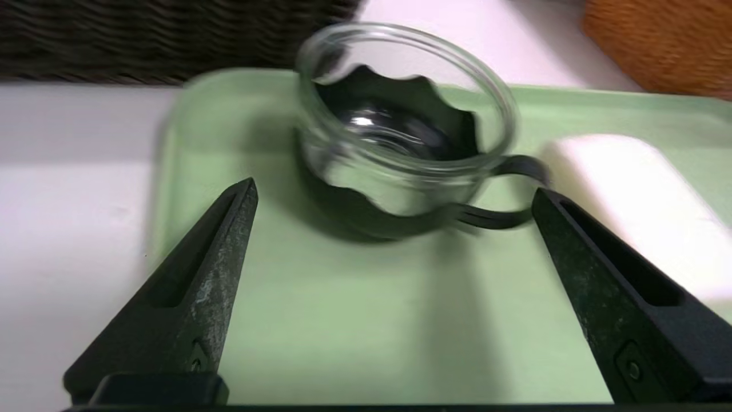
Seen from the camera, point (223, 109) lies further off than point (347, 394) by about 0.05 metres.
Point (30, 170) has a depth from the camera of 0.12 metres.
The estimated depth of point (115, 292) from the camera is 0.11 metres.
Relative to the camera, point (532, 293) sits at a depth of 0.14 metres.
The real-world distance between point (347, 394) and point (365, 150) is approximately 0.07 metres.
